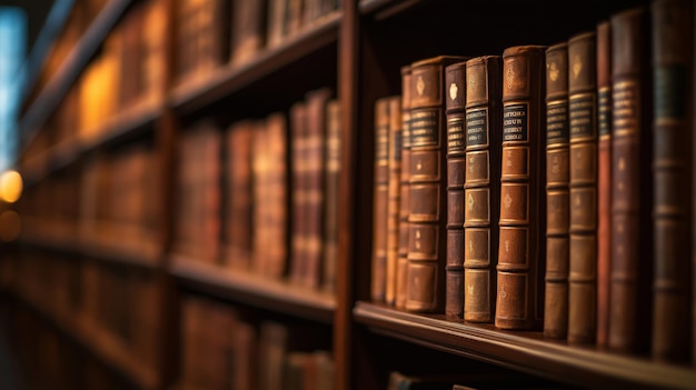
Prompt: Camera distance of the dark brown book at [632, 181]? (in m)
Response: 0.933m

Prompt: Under 0.7m from the camera, the tan book at [557, 191]? Yes or no?
Response: no

Prompt: More than 2m between the camera and the spot at [329, 121]? Yes or no?
Response: no

Prompt: How much greater is the camera distance to the spot at [393, 248] than to the spot at [650, 213]? (in m)
Response: 0.257m

Prompt: Give me the depth of the spot at [507, 116]. (in m)
Response: 1.033m

